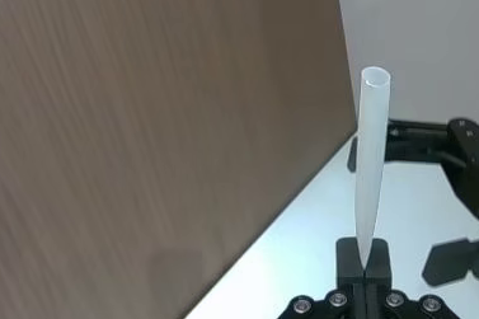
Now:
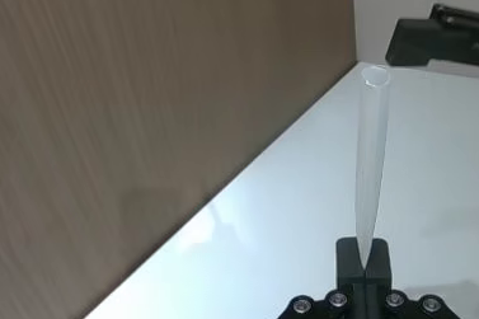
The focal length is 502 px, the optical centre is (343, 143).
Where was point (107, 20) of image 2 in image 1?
[135, 123]
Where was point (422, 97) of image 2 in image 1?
hidden
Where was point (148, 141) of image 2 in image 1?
[172, 221]
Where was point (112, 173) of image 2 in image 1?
[142, 251]
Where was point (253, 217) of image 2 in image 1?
[268, 282]
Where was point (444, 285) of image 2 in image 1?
out of view
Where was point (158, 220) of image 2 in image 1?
[183, 290]
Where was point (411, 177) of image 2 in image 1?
[409, 235]
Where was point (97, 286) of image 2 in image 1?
out of view
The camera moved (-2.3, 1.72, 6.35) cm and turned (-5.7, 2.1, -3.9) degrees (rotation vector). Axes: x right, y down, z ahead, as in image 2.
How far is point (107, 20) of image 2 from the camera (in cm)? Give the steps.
Same point in image 1: (135, 123)
Lens distortion: small
With the camera's turn undone = (135, 123) rotated by (5.7, -2.1, 3.9) degrees = (114, 57)
Shift in y = 57 - 20 = 37 px
Pixels from centre = 57 - 143 = -86 px
Depth = (focal length × move down - pixels from centre × move ahead) / shift = (502 × 1.72 - (-86) × 6.35) / 37 = (863.44 - (-546.1)) / 37 = 1409.54 / 37 = 38.1 cm
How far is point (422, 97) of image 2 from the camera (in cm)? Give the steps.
Same point in image 1: hidden, so can't triangulate
Depth ≈ 71.6 cm
